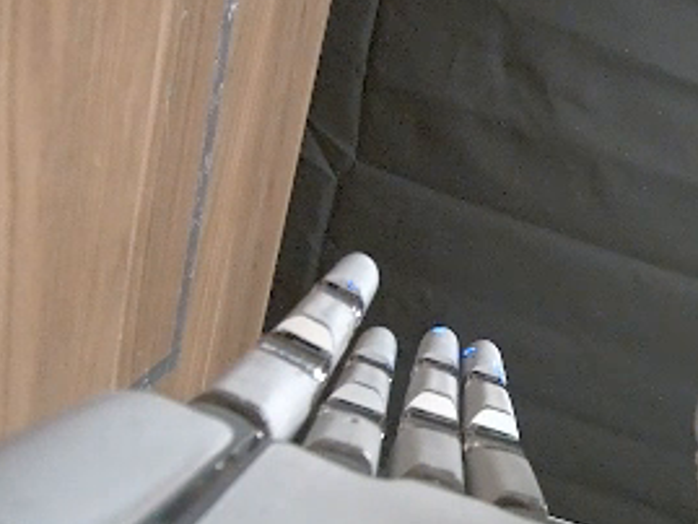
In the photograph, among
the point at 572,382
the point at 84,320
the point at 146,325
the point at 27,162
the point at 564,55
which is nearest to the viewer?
the point at 27,162

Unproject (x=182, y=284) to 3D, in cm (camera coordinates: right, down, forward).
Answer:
(-12.3, 2.0, 52.7)

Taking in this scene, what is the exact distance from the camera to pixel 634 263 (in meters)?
0.680

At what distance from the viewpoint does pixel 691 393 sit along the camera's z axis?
2.282ft

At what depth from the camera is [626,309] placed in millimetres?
693

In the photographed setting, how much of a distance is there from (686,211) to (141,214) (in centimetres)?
58.1

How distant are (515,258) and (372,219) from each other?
180 millimetres

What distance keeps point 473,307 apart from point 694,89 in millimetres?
361

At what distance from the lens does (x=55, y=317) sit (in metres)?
0.372

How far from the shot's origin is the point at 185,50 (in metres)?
0.432

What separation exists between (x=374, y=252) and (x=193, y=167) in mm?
304

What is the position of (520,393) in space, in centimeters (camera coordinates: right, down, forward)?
(22.9, 16.3, 74.9)

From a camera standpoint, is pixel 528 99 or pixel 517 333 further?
pixel 517 333

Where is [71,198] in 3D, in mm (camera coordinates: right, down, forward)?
(-134, -26, 361)

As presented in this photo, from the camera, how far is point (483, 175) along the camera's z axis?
702mm

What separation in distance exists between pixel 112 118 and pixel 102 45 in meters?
0.037

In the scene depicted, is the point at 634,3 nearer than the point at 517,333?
Yes

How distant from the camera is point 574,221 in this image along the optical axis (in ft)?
2.253

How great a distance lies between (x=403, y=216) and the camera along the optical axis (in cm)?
73.4

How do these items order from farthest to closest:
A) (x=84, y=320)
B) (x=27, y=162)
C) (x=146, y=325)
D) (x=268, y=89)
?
(x=268, y=89), (x=146, y=325), (x=84, y=320), (x=27, y=162)

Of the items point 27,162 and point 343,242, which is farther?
point 343,242

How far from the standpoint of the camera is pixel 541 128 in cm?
67.5

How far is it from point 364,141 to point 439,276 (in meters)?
0.171
